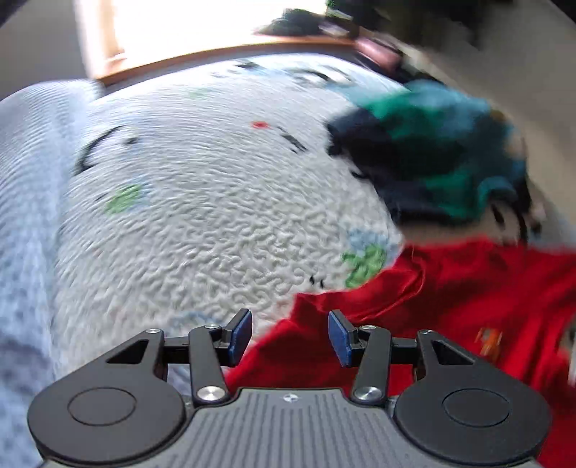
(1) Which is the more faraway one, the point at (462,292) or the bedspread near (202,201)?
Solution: The bedspread near (202,201).
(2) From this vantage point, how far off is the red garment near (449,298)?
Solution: 0.211 metres.
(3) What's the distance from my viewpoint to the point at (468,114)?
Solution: 0.333 metres.
